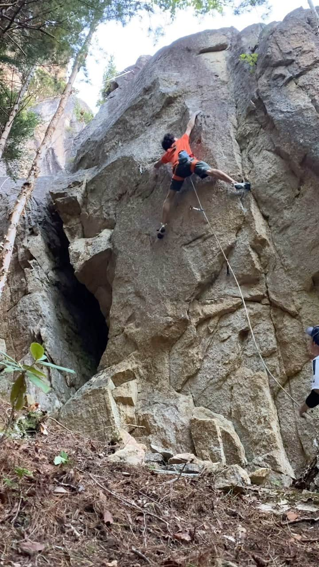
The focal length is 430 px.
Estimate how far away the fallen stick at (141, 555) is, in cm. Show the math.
Endpoints: (131, 548), (150, 563)
True size ≈ 13.3 cm
Apparent size = sqrt((150 - 131)^2 + (563 - 548)^2) = 24 px
Depth = focal length * true size / apparent size = 430 * 13.3 / 24 = 238.3 cm
